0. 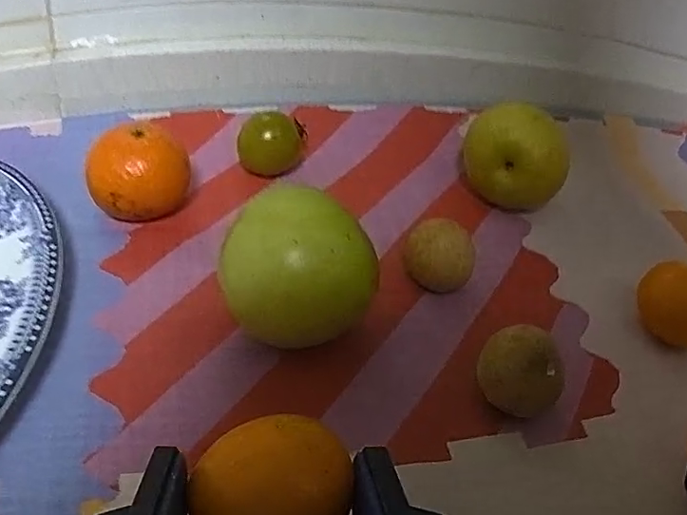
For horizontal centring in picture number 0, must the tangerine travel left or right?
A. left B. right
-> B.
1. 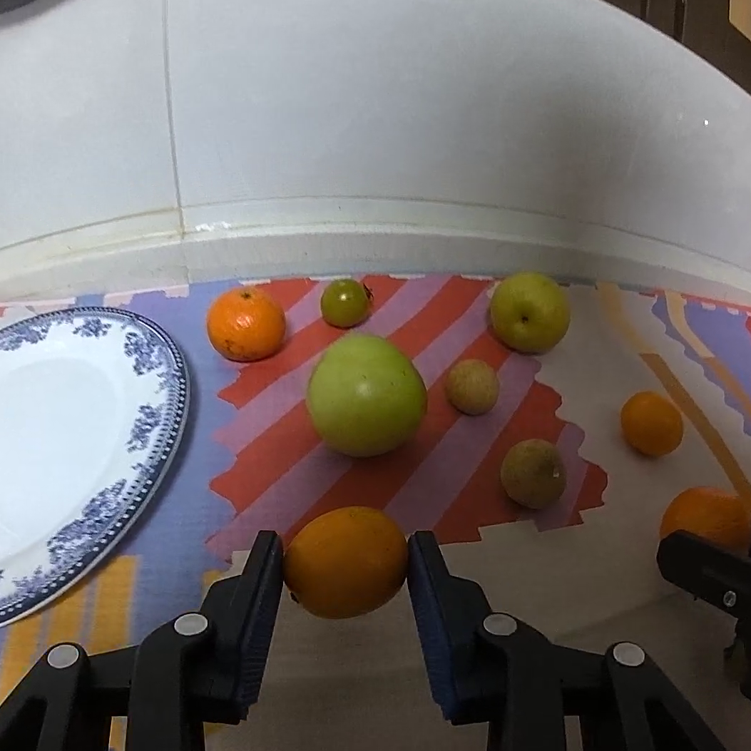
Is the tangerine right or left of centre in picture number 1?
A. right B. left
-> B.
